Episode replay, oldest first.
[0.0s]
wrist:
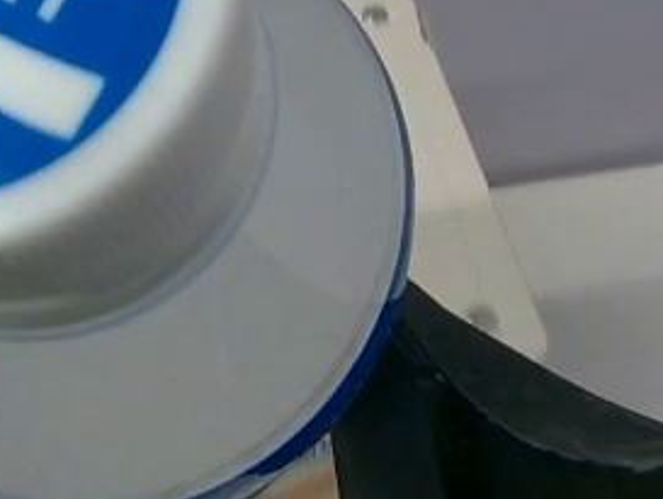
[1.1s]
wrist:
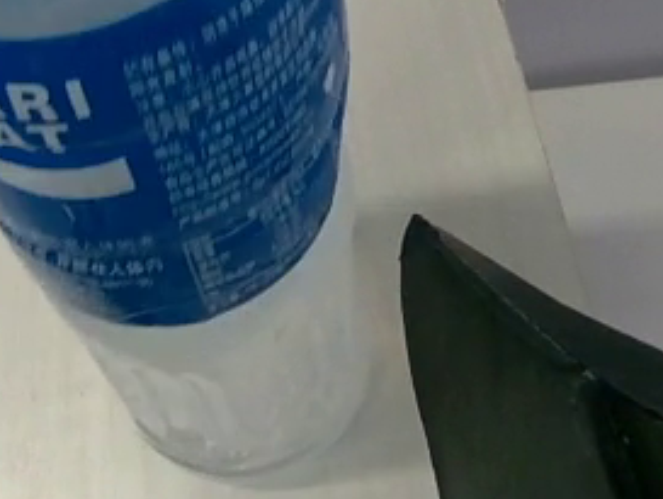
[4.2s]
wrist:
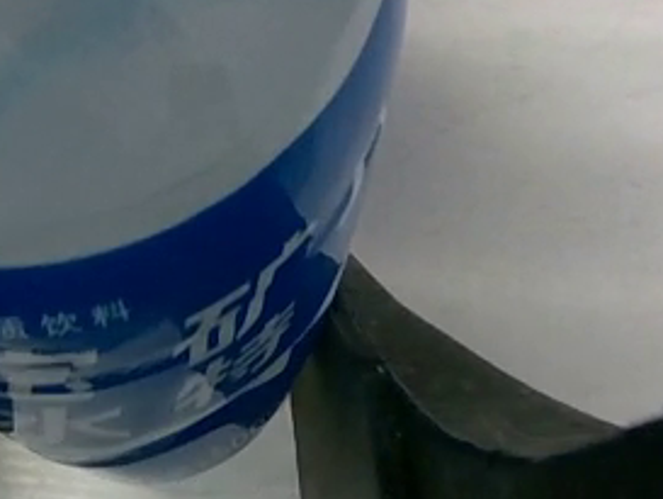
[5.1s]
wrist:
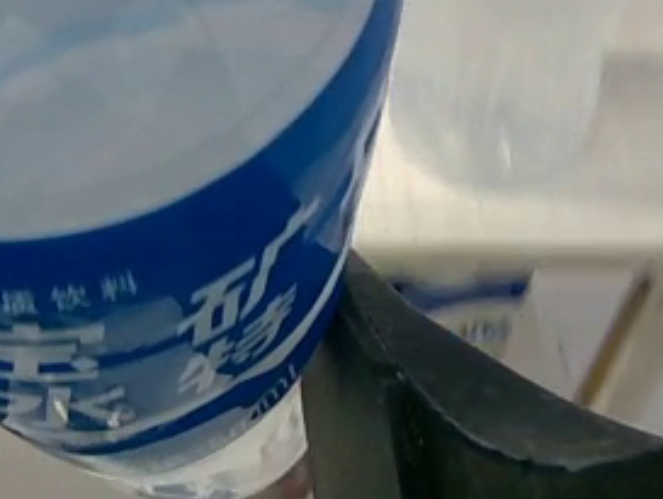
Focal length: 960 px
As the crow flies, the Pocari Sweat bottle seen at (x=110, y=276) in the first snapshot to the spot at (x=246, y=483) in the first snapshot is 32 millimetres.
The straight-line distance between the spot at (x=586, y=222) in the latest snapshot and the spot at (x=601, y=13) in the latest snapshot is 67 millimetres.
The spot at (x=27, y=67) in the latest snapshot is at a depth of 66 millimetres.
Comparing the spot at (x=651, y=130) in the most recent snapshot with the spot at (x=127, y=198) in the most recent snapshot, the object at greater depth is the spot at (x=651, y=130) in the most recent snapshot.
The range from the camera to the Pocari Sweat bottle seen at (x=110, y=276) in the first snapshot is 69 millimetres.
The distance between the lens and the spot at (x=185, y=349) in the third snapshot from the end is 166 millimetres.
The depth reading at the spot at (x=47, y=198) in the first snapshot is 55 millimetres.
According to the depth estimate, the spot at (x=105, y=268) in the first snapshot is 67 millimetres from the camera.
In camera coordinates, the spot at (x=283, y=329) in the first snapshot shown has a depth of 91 millimetres.
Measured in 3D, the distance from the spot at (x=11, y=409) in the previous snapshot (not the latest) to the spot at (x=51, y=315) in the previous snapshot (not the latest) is 27 millimetres.
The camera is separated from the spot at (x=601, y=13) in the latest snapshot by 274 millimetres.
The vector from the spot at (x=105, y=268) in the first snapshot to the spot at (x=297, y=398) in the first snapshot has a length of 30 millimetres.
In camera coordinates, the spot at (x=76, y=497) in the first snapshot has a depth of 89 millimetres.
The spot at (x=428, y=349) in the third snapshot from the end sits 136 millimetres from the camera.
